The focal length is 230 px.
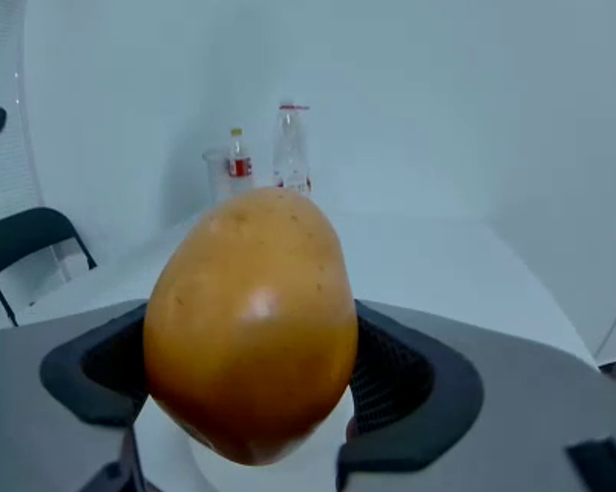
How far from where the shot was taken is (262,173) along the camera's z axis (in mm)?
627

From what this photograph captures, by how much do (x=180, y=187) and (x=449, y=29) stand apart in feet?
2.993

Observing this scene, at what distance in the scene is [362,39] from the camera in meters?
0.414

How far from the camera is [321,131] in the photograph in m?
0.544

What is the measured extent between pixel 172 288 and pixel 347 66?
604mm

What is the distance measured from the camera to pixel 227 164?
562 mm

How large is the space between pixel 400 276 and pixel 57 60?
1.534m

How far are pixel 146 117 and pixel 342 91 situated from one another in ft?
2.218

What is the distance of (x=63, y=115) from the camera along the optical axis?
595 millimetres

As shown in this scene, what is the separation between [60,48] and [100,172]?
26.63 inches

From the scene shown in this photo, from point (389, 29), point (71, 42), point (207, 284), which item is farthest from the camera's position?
point (71, 42)

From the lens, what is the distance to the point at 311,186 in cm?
62.4

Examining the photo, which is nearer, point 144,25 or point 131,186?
point 144,25

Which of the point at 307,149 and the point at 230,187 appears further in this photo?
the point at 230,187

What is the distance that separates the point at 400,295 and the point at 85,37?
1489 millimetres

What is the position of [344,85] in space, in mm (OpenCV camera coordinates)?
(104, -381, 480)

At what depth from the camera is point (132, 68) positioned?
512 mm

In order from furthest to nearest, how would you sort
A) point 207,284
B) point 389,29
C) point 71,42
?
point 71,42 → point 389,29 → point 207,284

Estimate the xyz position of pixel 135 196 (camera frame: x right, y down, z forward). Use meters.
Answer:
(-0.699, -0.172, 0.764)

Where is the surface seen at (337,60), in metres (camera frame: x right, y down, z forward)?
(0.094, -0.437, 0.450)

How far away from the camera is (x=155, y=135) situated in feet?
2.036

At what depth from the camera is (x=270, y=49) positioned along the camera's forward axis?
17.82 inches

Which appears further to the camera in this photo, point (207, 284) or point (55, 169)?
point (55, 169)
